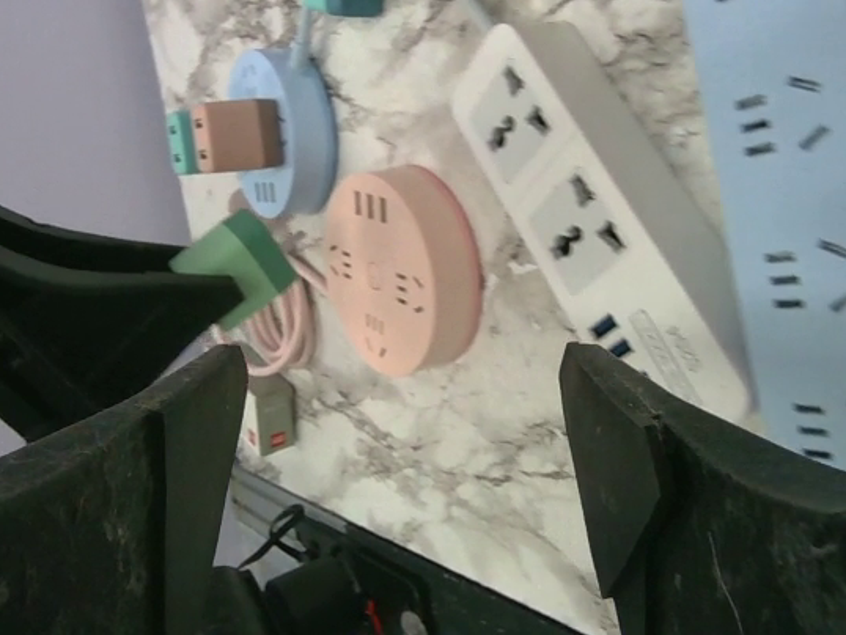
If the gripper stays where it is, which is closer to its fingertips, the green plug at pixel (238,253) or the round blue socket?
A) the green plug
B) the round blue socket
A)
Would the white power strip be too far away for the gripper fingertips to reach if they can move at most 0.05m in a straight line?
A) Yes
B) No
A)
